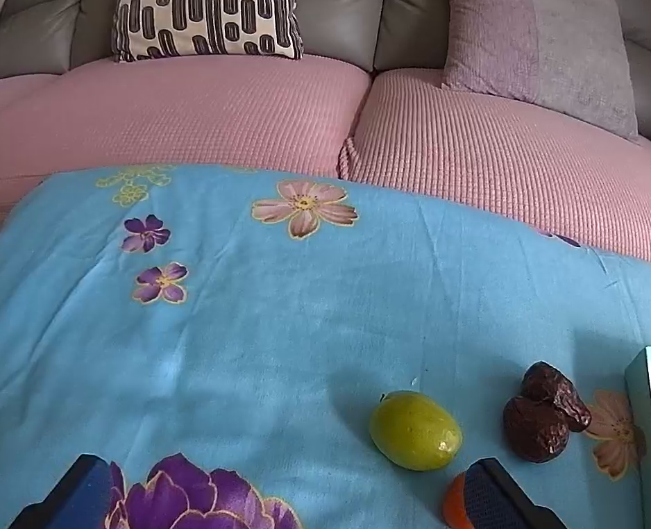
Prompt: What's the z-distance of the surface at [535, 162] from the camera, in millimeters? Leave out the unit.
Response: 494

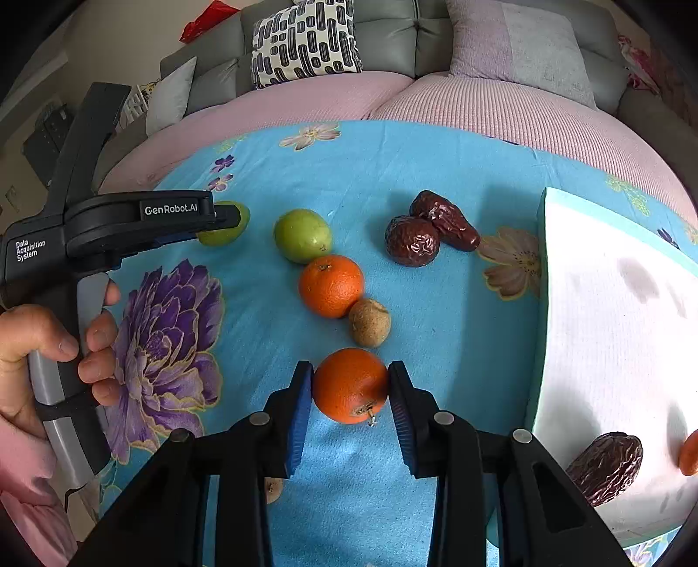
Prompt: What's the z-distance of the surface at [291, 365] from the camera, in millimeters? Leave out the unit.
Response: 151

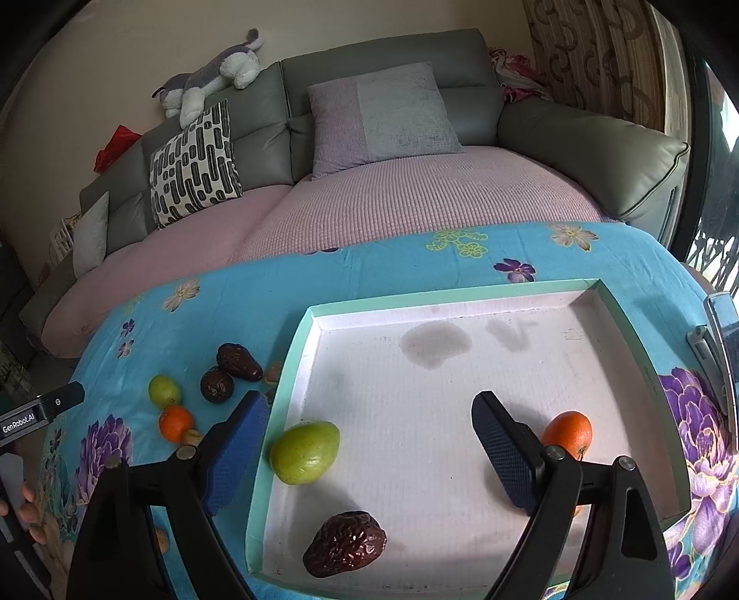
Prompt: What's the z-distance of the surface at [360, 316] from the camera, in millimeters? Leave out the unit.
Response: 259

